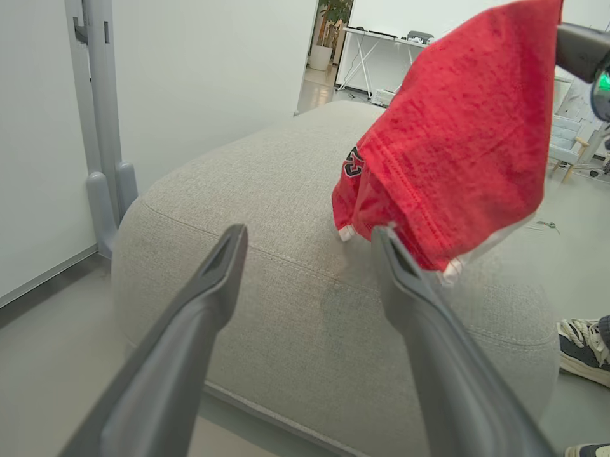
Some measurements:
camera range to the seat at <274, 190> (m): 0.39
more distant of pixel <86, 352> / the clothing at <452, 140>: pixel <86, 352>
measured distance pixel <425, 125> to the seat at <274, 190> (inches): 9
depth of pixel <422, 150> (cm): 20
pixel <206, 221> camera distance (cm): 35
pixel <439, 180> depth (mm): 207
